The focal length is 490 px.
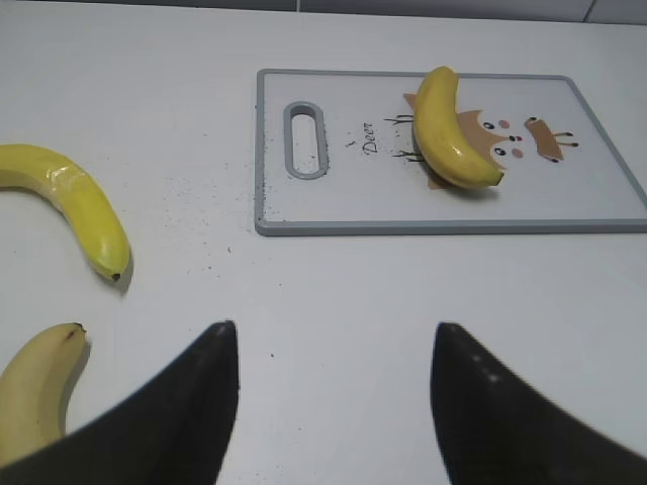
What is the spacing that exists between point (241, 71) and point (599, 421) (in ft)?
1.520

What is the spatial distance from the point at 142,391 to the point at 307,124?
0.433 m

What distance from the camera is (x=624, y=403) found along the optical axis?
0.339 metres

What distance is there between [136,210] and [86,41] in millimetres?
271

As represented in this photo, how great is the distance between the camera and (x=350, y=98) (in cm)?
52.3

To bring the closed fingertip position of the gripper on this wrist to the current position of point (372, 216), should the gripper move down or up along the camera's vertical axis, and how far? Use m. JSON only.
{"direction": "up", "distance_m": 0.042}

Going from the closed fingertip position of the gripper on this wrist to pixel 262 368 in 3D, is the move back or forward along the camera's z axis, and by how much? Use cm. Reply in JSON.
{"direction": "forward", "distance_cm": 22.0}

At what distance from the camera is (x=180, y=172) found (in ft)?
1.475

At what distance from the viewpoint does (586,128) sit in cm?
51.0

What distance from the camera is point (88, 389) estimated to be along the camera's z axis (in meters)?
0.325

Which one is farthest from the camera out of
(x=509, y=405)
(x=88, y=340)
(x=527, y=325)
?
(x=527, y=325)

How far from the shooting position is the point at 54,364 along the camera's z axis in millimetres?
305

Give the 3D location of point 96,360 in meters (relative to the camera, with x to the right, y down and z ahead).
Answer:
(-0.154, 0.089, 0.337)

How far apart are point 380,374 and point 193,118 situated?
0.311 metres

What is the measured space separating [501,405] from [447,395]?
0.026m

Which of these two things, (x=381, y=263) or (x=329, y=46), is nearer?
(x=381, y=263)

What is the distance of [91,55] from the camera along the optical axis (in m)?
0.553

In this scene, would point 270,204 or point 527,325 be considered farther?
point 270,204

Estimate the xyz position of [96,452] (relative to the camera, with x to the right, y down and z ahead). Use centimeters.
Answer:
(-3.1, 3.0, 6.8)

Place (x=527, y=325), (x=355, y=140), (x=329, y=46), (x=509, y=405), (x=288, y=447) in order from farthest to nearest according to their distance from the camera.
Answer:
(x=329, y=46), (x=355, y=140), (x=527, y=325), (x=288, y=447), (x=509, y=405)

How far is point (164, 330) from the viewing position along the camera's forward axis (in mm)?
353

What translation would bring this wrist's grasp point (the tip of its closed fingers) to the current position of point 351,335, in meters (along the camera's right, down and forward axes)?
(0.016, 0.046, 0.238)

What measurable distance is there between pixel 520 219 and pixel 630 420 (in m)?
0.171

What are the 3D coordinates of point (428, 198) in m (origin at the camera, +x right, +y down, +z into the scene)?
(0.091, -0.026, 0.440)

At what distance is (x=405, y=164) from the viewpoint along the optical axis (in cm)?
46.5

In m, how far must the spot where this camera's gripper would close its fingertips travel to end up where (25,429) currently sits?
0.239

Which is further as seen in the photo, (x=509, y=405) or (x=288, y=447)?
(x=288, y=447)
